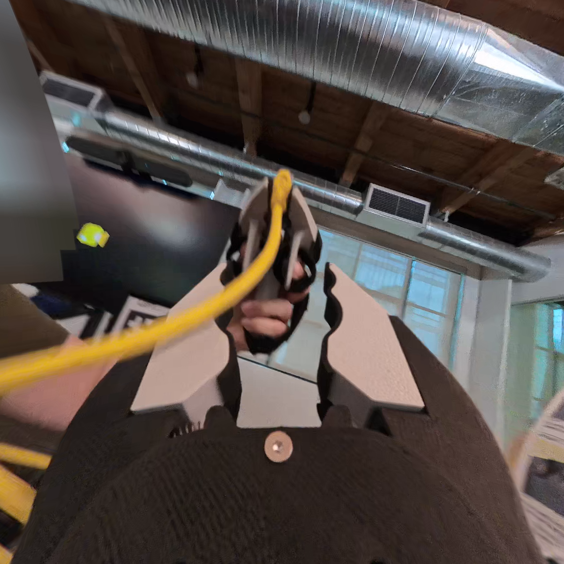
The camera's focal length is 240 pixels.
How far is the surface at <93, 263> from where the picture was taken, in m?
approx. 1.545 m

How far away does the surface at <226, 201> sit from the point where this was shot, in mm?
approx. 3055 mm

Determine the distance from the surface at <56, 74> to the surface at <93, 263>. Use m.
approx. 3.026 m

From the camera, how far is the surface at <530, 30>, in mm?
approx. 1529 mm

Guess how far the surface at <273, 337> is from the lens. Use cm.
approx. 22.5 cm

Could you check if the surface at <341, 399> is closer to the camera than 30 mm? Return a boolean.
false

